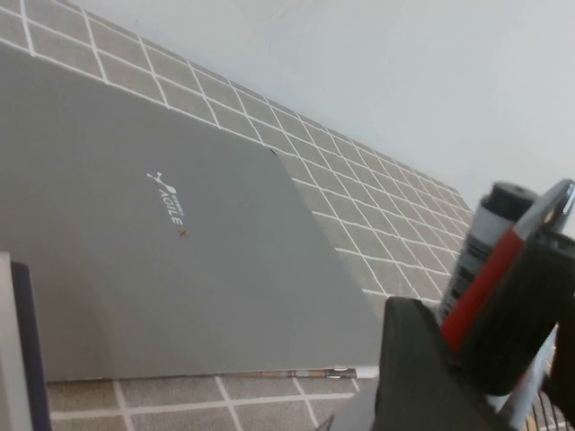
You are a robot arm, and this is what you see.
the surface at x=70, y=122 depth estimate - 0.29 m
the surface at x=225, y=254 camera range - 0.29 m
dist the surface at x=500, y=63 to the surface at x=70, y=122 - 0.55 m
